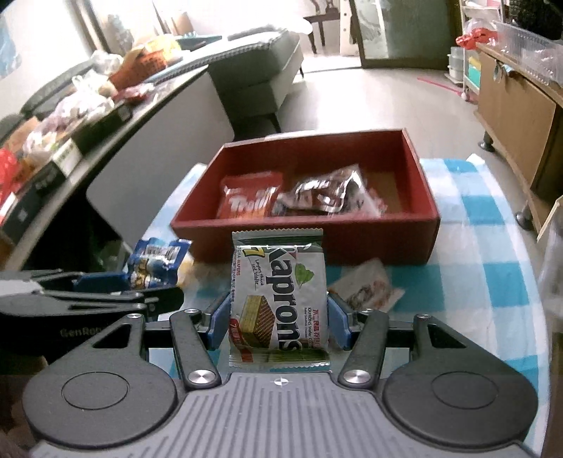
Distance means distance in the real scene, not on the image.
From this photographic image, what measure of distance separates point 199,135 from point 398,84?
1184mm

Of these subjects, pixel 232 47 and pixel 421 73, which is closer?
pixel 232 47

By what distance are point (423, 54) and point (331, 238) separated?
1.880m

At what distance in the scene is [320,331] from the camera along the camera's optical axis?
120mm

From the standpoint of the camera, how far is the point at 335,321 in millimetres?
109

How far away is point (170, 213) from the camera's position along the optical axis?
0.427 meters

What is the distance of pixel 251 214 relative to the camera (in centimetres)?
31.5

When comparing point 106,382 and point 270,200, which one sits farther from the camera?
point 270,200

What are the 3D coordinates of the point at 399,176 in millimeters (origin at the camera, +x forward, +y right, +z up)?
(342, 169, 89)

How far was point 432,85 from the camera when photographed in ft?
3.682

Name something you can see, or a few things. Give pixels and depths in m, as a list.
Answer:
- red box (352, 236): 0.242 m
- blue-and-white checked cloth (475, 268): 0.229 m
- flat pale packet (366, 289): 0.238 m

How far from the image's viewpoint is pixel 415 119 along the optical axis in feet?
3.019

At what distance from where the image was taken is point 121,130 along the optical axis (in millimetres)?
463

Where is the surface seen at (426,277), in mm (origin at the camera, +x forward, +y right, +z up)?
(243, 152, -41)

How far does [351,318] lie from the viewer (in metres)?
0.098

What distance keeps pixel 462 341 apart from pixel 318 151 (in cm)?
34.5

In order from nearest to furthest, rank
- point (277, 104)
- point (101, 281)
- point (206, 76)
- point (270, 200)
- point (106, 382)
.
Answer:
point (106, 382)
point (101, 281)
point (270, 200)
point (206, 76)
point (277, 104)

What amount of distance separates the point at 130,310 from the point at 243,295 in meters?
0.061
